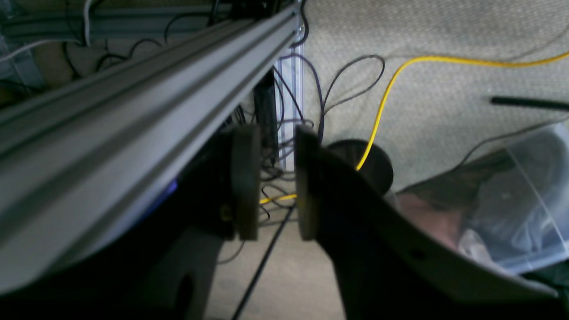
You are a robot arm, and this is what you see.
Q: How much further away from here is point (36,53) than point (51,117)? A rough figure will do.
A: By about 64 centimetres.
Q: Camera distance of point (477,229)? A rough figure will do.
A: About 57 centimetres.
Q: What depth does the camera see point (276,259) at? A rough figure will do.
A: About 107 centimetres.
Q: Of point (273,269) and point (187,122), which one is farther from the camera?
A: Point (273,269), I'd say.
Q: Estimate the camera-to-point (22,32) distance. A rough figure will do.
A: About 71 centimetres from the camera.
